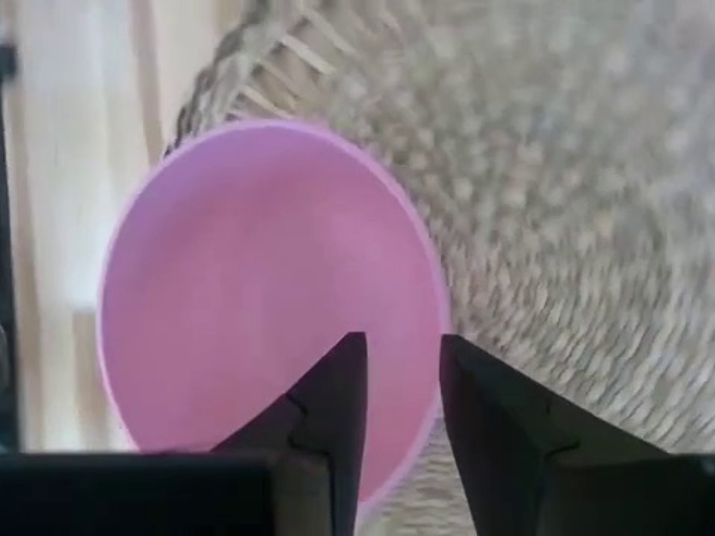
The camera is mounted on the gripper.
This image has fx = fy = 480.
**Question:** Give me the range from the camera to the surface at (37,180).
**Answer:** about 12.4 in

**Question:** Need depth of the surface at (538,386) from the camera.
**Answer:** about 3.1 in

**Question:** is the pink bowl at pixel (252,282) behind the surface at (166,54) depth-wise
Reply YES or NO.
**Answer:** NO

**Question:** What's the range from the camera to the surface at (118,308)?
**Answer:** about 8.2 in

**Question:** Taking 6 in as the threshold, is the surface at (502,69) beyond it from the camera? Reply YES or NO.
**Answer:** YES

